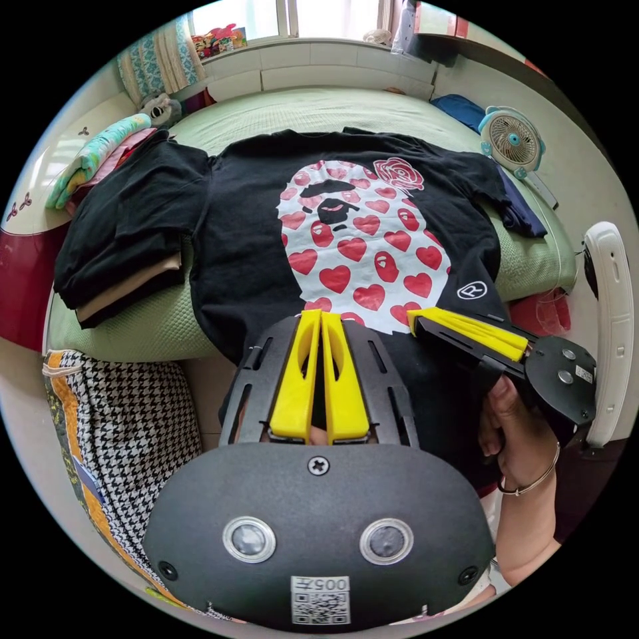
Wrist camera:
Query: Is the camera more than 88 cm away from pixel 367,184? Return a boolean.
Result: False
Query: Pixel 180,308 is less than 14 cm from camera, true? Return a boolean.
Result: False
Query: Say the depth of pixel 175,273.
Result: Roughly 29.7 cm.
